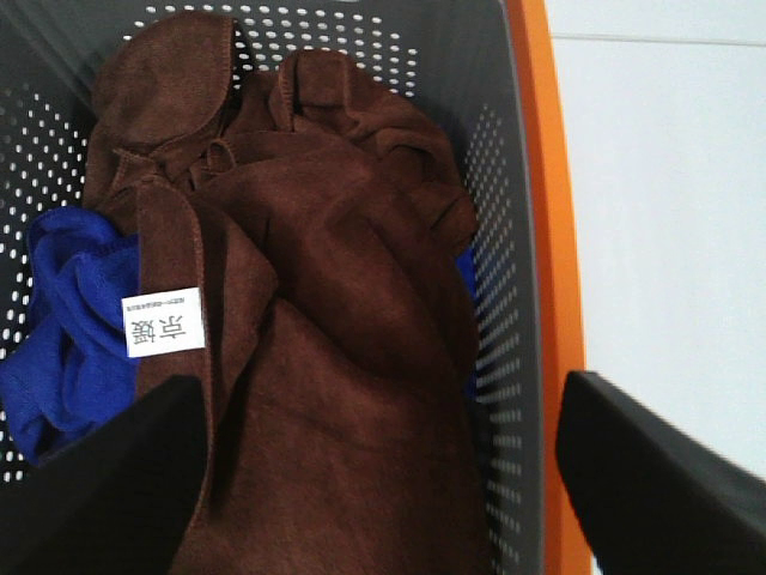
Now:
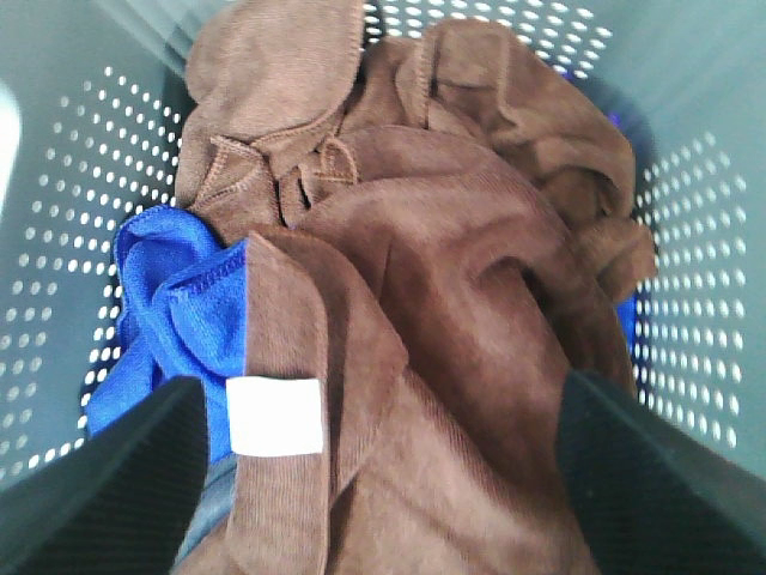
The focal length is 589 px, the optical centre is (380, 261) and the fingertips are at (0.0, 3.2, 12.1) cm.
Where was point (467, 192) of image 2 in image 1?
[321, 163]
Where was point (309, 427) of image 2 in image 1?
[192, 328]
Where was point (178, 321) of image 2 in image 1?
[83, 282]
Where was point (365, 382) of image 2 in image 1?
[241, 295]
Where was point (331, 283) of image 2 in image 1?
[211, 226]
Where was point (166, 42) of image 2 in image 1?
[76, 75]
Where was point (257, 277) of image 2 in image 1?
[147, 216]
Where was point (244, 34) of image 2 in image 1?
[138, 57]
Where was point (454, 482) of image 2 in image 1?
[324, 378]
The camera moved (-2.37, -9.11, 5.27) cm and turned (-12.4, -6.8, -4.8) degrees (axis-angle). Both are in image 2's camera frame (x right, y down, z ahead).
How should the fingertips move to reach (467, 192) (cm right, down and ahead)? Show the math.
In image 1: (321, 163)
Lens distortion: small
Corrected for the turn = (321, 163) rotated by (12.4, 6.8, 4.8) degrees = (404, 24)
Disparity in y = 24 - 192 = -168 px
Pixels from centre = 24 - 261 = -237 px
Depth = (focal length × move down - pixels from centre × move ahead) / disparity = (589 × (-9.11) - (-237) × 5.27) / (-168) = (-5365.79 - (-1248.99)) / (-168) = -4116.8 / (-168) = 24.5 cm
Right of the camera = (x - centre x) × depth / focal length = (467 - 380) × 24.5 / 589 = 3.6 cm
Down from the camera = (y - centre y) × depth / focal length = (192 - 261) × 24.5 / 589 = -2.9 cm
Offset = (right, down, depth) - fingertips = (3.6, -2.9, 24.5) - (0.0, 3.2, 12.1) = (3.6, -6.1, 12.4) cm
Between the fingers? no
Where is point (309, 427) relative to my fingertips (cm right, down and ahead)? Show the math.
In image 1: (192, 328)
Lens distortion: small
Corrected for the turn = (192, 328) rotated by (12.4, 6.8, 4.8) degrees = (267, 187)
Disparity in y = 187 - 427 = -240 px
Pixels from centre = 187 - 261 = -74 px
Depth = (focal length × move down - pixels from centre × move ahead) / disparity = (589 × (-9.11) - (-74) × 5.27) / (-240) = (-5365.79 - (-389.98)) / (-240) = -4975.81 / (-240) = 20.7 cm
Right of the camera = (x - centre x) × depth / focal length = (309 - 380) × 20.7 / 589 = -2.5 cm
Down from the camera = (y - centre y) × depth / focal length = (427 - 261) × 20.7 / 589 = 5.8 cm
Offset = (right, down, depth) - fingertips = (-2.5, 5.8, 20.7) - (0.0, 3.2, 12.1) = (-2.5, 2.6, 8.6) cm
Between the fingers? no
